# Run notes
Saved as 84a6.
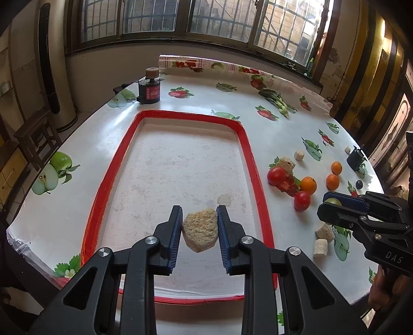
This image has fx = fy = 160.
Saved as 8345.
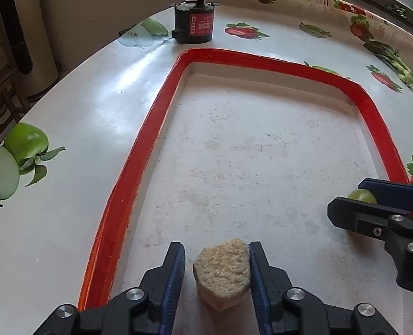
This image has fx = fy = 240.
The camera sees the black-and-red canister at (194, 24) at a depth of 29.4 cm.
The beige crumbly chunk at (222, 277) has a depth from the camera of 9.6 cm.
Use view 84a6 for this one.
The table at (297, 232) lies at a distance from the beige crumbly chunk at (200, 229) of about 18.4 cm.
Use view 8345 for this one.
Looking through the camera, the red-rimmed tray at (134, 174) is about 14.1 cm away.
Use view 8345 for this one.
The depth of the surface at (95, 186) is 16.0 cm.
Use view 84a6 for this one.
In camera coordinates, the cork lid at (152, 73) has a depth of 32.1 cm.
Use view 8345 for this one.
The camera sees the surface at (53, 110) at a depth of 19.4 cm.
